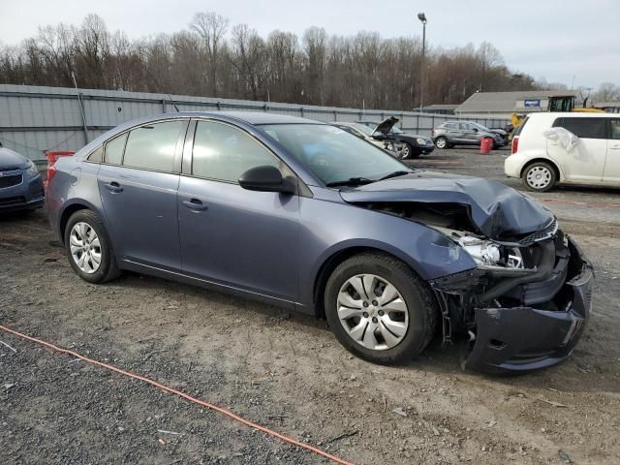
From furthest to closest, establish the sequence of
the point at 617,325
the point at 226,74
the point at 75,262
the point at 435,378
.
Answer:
the point at 226,74, the point at 75,262, the point at 617,325, the point at 435,378

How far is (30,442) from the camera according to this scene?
2.46 metres

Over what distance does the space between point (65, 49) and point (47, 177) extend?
236ft

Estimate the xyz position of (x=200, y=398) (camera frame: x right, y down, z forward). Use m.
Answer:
(-0.63, 0.96, 2.85)

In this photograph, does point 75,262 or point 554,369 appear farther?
point 75,262

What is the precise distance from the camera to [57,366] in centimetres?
318

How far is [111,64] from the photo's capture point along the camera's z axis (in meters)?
67.4

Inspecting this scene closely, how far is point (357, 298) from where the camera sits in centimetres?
317

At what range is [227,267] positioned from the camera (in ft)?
12.1

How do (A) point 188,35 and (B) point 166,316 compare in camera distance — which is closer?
(B) point 166,316

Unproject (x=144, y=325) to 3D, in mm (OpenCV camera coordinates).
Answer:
(-1278, 723, 3822)

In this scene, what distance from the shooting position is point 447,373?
3.14 m

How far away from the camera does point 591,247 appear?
20.4 ft

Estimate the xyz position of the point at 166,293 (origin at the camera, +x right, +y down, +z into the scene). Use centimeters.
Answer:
(-131, 55, 451)

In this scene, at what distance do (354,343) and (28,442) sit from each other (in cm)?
189

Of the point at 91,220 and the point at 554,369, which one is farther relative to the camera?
the point at 91,220

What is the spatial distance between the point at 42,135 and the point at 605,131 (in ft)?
49.8

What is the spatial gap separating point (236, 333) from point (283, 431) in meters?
1.23

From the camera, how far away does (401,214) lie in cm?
311

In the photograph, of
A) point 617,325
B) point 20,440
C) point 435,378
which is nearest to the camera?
point 20,440

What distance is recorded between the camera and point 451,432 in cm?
257

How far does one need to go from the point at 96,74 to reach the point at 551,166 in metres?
67.2

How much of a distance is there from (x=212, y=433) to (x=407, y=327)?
127 cm
